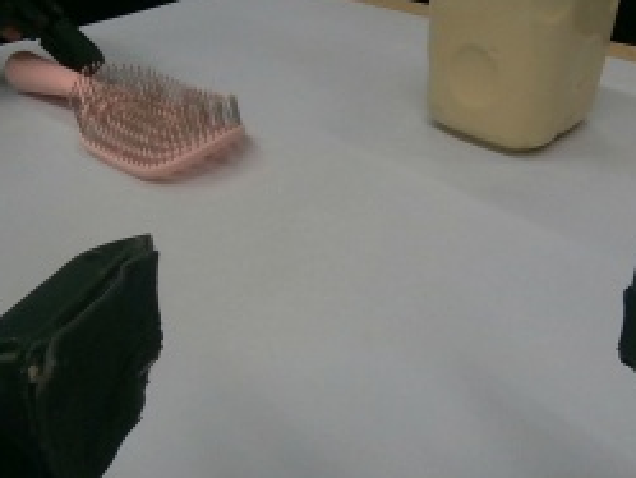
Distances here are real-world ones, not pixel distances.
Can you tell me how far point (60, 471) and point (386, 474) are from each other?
11.9 centimetres

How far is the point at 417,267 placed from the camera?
0.786 ft

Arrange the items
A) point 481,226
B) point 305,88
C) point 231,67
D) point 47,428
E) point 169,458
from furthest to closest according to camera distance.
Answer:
point 231,67
point 305,88
point 481,226
point 169,458
point 47,428

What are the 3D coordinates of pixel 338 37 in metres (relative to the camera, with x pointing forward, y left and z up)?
(0.494, -0.019, 0.181)

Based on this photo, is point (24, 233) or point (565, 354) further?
point (24, 233)

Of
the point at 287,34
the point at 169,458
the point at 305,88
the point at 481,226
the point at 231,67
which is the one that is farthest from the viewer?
the point at 287,34

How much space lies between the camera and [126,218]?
0.285m

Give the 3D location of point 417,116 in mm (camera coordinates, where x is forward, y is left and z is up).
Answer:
(357, -65, 79)

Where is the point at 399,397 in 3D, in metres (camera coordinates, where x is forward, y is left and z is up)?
(0.187, -0.028, -0.053)

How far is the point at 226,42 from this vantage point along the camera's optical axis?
50.4cm

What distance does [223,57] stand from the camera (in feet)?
1.545

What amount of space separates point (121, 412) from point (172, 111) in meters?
0.274

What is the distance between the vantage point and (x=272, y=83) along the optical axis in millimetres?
417

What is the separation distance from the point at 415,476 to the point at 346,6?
1.684 ft

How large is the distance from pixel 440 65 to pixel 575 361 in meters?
0.184

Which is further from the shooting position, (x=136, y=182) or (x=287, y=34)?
(x=287, y=34)

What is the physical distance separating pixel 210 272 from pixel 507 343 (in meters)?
0.127

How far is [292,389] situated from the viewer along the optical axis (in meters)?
0.193

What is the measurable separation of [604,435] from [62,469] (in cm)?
16.0

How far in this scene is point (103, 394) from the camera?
7.7cm

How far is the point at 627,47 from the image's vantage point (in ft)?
1.559

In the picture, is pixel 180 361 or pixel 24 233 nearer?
pixel 180 361

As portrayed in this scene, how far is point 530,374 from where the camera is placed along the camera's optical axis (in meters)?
0.190
